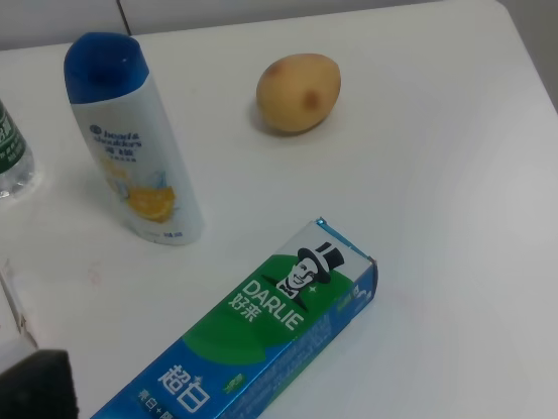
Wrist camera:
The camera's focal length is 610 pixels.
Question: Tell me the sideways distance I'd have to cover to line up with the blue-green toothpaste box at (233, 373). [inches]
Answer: Left by 1.8 inches

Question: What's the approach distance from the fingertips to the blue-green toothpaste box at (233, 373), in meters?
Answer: Approx. 0.209 meters

